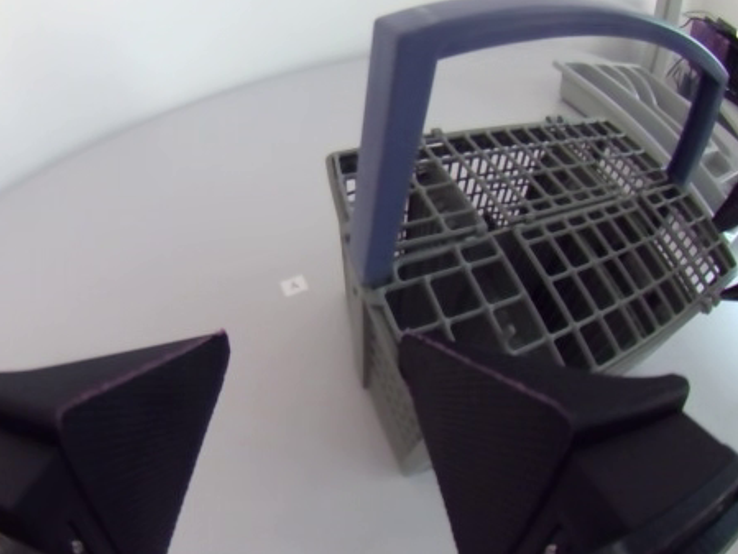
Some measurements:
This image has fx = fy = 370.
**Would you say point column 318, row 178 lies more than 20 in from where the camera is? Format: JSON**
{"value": false}

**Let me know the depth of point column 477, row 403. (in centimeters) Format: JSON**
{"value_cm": 7.0}

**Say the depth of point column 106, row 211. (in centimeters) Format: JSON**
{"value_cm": 32.7}

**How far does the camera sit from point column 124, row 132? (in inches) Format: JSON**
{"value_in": 16.8}

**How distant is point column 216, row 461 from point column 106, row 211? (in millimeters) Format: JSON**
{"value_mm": 297}

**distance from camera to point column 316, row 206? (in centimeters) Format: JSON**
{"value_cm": 32.7}

